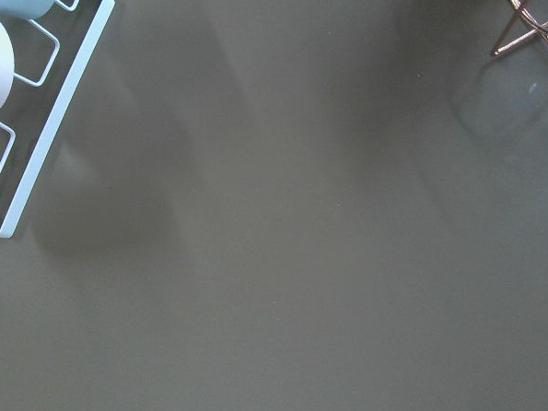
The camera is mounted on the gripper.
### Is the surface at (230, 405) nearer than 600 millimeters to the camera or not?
yes

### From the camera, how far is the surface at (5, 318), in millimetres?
Roughly 344 millimeters.

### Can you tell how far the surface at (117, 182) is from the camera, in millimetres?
Close to 349 millimeters.

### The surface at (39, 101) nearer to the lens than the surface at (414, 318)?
no

